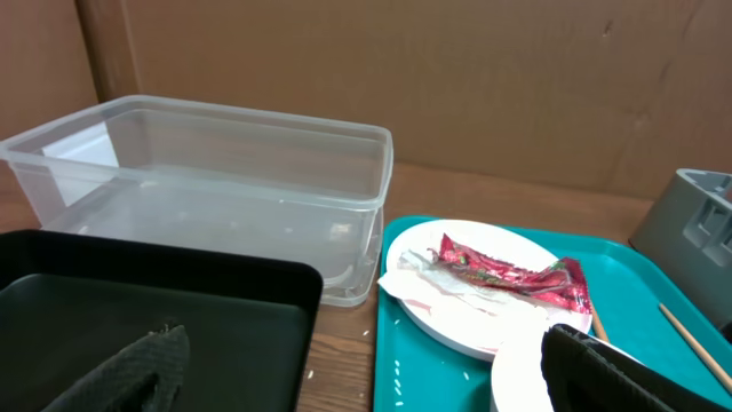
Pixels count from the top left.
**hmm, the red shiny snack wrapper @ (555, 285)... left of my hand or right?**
right

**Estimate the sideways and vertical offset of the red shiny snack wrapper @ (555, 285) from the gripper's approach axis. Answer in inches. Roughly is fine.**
6 right, 5 down

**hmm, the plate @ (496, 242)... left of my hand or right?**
right

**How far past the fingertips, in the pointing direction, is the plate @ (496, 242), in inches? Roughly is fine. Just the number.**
11

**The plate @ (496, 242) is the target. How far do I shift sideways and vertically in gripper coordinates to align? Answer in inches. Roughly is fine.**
6 right, 6 down

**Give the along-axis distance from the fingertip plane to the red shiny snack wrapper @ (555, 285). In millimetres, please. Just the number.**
175

